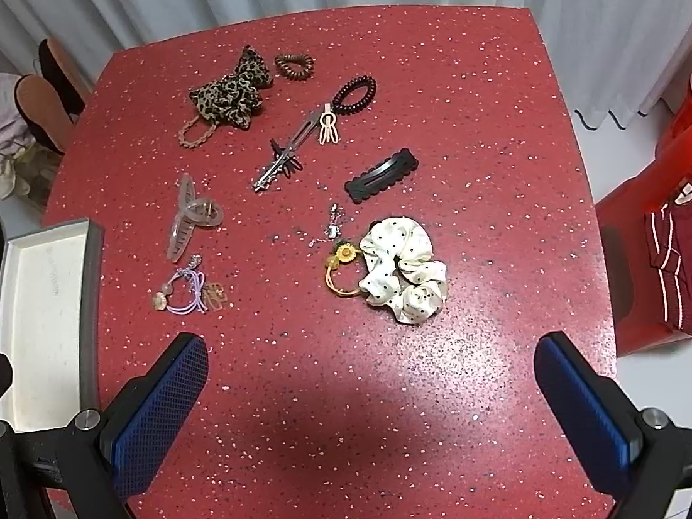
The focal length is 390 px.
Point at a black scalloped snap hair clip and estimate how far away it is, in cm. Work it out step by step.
Pixel: (398, 164)
Endpoints: (349, 195), (413, 157)
Apparent size = √((413 − 349)² + (195 − 157)²) = 74 px
True size ≈ 7.9 cm
Depth = focal length × true size / apparent size = 390 × 7.9 / 74 = 41.6 cm
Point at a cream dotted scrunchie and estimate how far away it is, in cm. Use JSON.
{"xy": [395, 243], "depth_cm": 34.3}
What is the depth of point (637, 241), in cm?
67.0
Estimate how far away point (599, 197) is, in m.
1.023
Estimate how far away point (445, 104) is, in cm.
44.6
